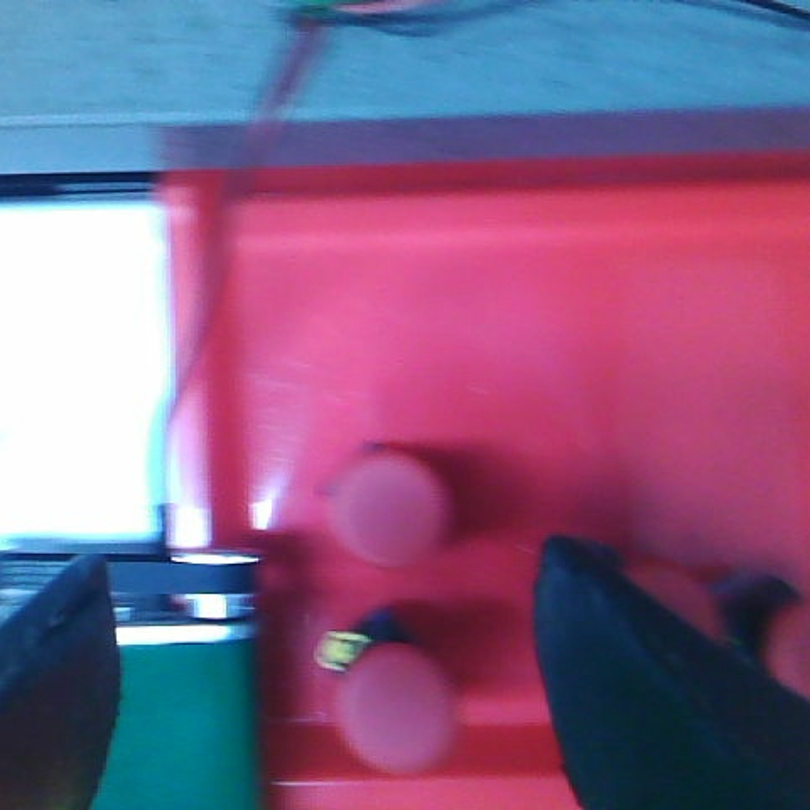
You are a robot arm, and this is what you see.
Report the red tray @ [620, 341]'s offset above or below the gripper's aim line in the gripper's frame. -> Move 1.2 in down.
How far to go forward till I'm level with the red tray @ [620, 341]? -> Estimated 8.8 in.
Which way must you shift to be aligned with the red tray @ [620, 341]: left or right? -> It's right for the red tray @ [620, 341].
